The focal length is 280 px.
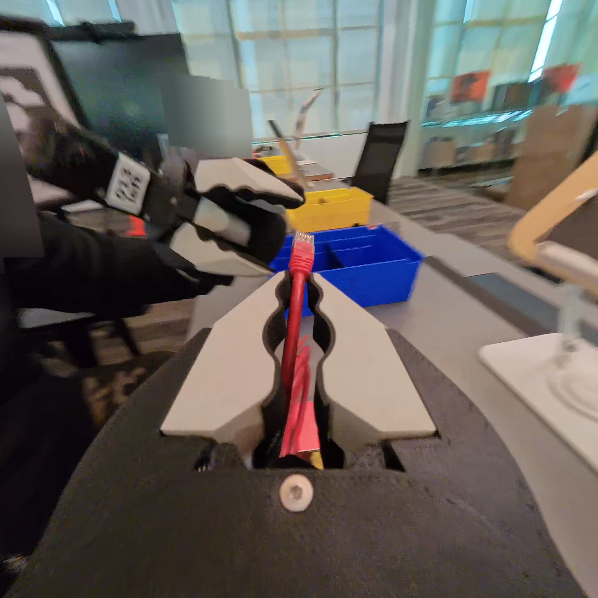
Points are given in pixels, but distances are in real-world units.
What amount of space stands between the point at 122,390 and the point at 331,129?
547.3 cm

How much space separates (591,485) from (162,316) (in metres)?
2.021

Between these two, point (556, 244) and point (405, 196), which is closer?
point (556, 244)

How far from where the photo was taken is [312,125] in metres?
4.771

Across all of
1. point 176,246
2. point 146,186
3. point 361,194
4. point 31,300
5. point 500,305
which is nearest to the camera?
point 176,246

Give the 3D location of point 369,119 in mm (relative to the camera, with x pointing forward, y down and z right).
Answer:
(4861, -3154, 1232)

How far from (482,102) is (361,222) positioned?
5.282 metres

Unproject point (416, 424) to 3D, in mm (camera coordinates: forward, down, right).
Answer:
(65, 29, 28)

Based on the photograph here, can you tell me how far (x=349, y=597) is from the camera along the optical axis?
3.8 cm

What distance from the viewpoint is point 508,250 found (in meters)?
2.293

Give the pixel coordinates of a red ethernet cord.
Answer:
[296, 314]

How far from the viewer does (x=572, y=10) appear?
4032 mm

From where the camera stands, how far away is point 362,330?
9.3 centimetres

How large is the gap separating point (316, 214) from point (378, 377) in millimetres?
975

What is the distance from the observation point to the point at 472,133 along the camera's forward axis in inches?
183.68

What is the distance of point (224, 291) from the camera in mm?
679

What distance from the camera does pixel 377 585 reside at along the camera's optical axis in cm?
3.9

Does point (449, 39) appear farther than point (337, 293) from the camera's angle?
Yes
